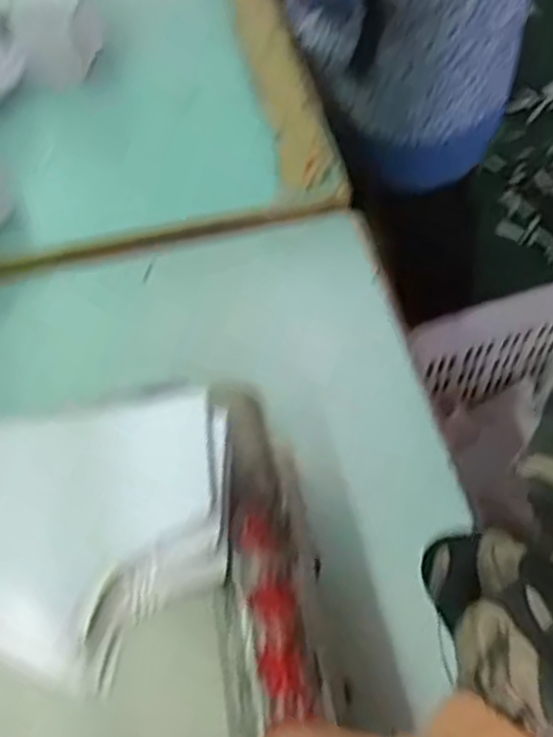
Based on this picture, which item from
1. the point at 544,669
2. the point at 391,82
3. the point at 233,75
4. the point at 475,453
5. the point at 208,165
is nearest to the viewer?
the point at 544,669

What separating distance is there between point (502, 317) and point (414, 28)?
484 mm

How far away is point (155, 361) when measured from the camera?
2.154ft

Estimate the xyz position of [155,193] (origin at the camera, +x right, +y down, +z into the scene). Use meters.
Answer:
(-0.135, -0.197, 0.844)

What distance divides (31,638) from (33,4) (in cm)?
63.5

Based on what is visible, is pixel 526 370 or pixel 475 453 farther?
pixel 526 370

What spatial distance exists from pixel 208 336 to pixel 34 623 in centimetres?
31.9

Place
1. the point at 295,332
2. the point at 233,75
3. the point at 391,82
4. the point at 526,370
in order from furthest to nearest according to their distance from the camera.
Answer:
the point at 526,370
the point at 391,82
the point at 233,75
the point at 295,332

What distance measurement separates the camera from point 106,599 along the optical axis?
375 millimetres

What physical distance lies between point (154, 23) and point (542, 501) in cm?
59.8

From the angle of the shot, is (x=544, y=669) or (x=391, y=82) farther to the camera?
(x=391, y=82)

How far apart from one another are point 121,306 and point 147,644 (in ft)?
1.106

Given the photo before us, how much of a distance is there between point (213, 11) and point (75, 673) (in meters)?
0.630

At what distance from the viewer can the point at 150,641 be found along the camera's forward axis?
374 millimetres

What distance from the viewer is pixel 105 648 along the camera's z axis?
37.0cm

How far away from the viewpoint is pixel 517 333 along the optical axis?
118.9cm

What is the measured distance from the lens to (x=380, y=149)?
100.3cm

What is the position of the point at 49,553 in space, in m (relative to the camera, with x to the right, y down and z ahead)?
(-0.110, 0.089, 0.377)

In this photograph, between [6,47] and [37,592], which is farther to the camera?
[6,47]

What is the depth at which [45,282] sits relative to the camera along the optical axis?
2.143ft

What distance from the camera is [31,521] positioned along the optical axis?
1.245 feet

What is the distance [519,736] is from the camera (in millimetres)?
290

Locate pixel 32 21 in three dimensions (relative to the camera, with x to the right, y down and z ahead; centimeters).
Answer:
(-24.8, -35.3, 75.0)
